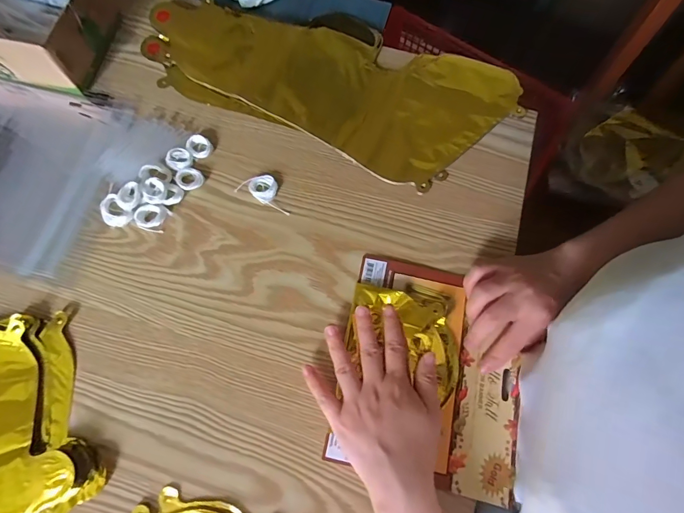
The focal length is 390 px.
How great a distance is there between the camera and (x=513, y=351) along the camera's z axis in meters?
0.350

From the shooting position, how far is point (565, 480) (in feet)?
0.700

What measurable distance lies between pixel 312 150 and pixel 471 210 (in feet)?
0.621

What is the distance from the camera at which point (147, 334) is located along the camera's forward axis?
0.374 metres

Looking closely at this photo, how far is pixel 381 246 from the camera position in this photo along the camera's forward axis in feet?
1.332

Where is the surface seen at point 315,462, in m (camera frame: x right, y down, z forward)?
(-0.023, 0.183, 0.347)

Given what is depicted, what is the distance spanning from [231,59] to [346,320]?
0.343m

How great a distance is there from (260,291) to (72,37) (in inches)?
13.43

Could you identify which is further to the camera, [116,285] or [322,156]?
[322,156]

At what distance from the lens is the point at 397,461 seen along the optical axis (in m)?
0.306

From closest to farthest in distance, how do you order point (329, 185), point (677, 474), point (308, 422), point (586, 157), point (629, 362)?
point (677, 474), point (629, 362), point (308, 422), point (329, 185), point (586, 157)

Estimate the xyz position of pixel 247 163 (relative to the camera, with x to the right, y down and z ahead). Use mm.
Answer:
(-107, -105, 429)

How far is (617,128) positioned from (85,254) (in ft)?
3.097

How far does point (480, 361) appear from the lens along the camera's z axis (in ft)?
1.205

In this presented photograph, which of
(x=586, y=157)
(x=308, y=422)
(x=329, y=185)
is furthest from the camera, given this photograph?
(x=586, y=157)

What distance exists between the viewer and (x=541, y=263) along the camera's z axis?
1.248 feet

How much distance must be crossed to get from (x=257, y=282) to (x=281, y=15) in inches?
14.95

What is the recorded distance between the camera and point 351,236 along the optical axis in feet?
1.340

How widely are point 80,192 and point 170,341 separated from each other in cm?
19.6

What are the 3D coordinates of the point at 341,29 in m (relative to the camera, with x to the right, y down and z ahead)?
(0.000, -0.295, 0.493)

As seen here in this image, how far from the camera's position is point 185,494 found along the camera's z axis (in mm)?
337

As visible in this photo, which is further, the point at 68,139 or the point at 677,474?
the point at 68,139

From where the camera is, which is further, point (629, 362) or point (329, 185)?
point (329, 185)
